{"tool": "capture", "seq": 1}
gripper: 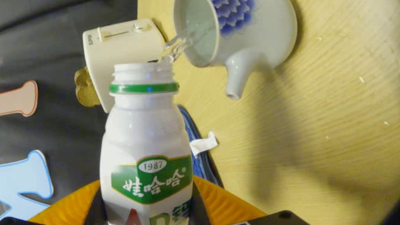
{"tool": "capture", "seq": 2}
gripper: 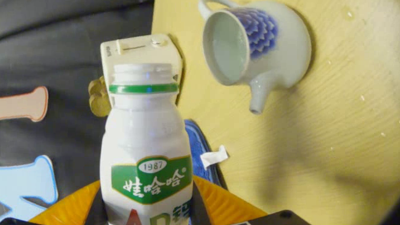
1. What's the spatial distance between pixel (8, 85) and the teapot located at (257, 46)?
Looks like 818 mm.
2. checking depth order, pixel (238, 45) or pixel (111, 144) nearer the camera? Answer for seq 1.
Pretty sure it's pixel (111, 144).
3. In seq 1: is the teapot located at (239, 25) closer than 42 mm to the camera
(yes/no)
No
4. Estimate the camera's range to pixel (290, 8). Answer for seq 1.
About 108 mm from the camera.
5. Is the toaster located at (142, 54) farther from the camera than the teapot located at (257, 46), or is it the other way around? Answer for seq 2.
The toaster, by depth.
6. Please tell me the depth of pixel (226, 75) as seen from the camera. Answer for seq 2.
It's roughly 163 mm from the lens.
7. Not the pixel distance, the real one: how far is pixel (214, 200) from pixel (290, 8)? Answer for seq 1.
Around 153 mm, point to point.
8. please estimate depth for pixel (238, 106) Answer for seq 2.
Approximately 278 mm.
